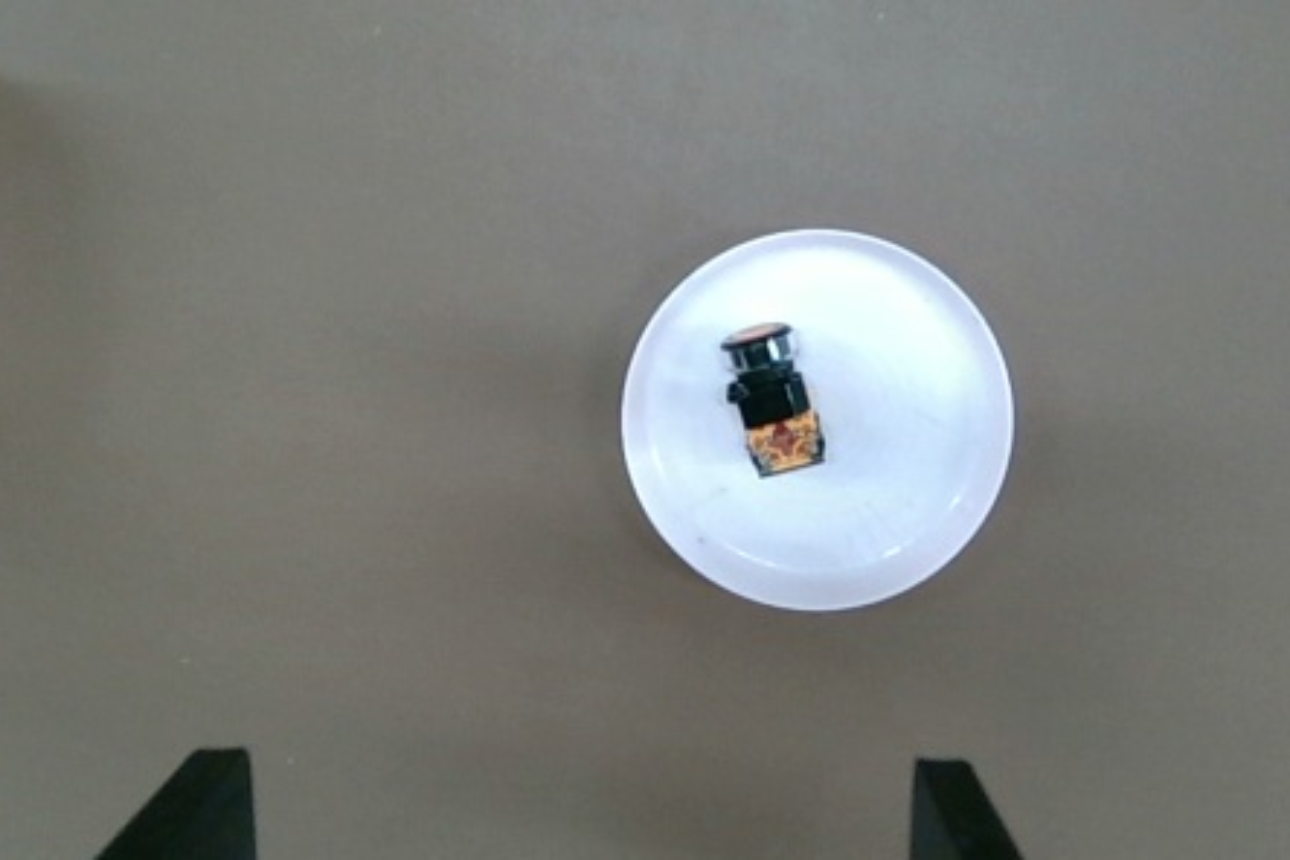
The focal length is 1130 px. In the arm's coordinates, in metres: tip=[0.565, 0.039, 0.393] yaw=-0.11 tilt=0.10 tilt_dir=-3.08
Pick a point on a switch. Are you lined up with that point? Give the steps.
Switch: pixel (771, 396)
Going straight down, the gripper lands at: (719, 390)
Error right in the image ≈ 0.025 m
Error up in the image ≈ 0.002 m
Image right, in the arm's axes = (cos(yaw), sin(yaw)) = (cos(-0.11), sin(-0.11)) = (0.994, -0.110)
Image up, in the arm's axes = (-sin(yaw), cos(yaw)) = (0.110, 0.994)
Move = error right * image right + error up * image up = 0.025 * (0.994, -0.110) + 0.002 * (0.110, 0.994) = (0.025, -0.001) m
Goal = tip + move = (0.565, 0.039) + (0.025, -0.001) = (0.590, 0.038) m
Distance to move = sqrt(0.025^2 + (-0.001)^2) = 0.025 m
Lined up (within 0.02 m)? 0.025 >= 0.02, so no
